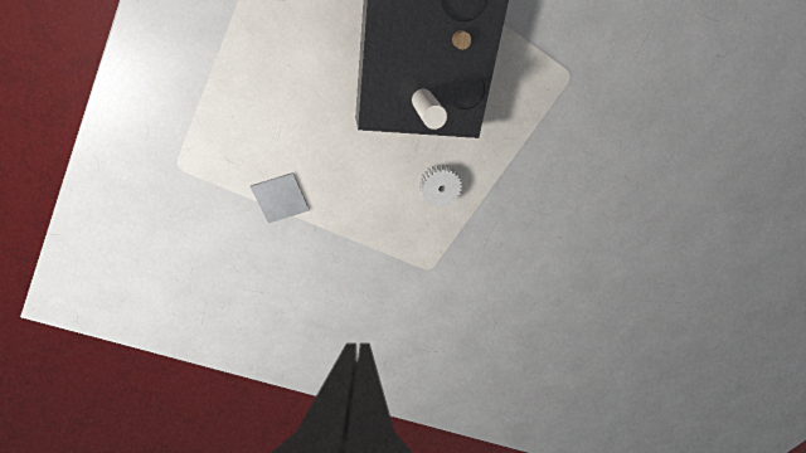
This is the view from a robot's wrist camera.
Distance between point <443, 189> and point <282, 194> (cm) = 21.3
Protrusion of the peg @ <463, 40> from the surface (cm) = 1.2
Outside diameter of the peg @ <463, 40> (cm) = 1.7
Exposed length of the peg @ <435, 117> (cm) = 6.6
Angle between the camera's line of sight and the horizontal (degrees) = 58
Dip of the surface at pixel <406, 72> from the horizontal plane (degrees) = 0
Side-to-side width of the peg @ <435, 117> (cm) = 2.4
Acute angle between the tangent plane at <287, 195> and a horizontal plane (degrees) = 0
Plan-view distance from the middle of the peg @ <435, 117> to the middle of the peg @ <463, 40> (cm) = 7.4
